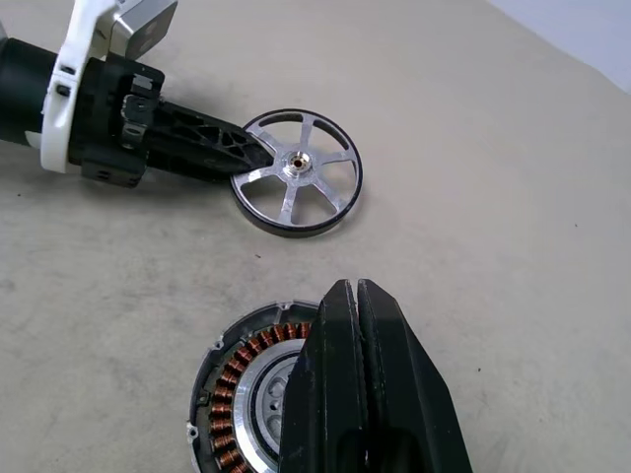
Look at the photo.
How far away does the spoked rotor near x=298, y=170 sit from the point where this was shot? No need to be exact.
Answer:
23 centimetres.
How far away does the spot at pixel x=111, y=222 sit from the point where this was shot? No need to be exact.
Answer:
20 centimetres.
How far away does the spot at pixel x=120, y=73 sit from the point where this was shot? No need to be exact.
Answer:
18 centimetres.
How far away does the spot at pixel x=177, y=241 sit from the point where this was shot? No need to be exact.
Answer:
21 centimetres.
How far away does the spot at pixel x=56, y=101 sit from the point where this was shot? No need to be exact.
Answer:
17 centimetres.
